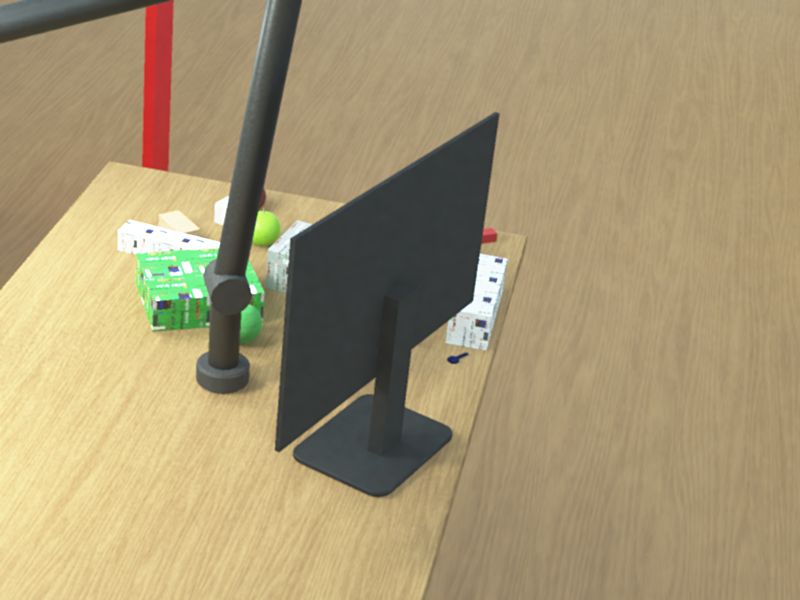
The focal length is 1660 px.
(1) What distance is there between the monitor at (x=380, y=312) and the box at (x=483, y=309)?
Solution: It comes to 0.44 metres.
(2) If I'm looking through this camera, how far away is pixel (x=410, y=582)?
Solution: Around 2.25 metres.
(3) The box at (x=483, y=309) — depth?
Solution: Roughly 2.77 metres from the viewpoint.
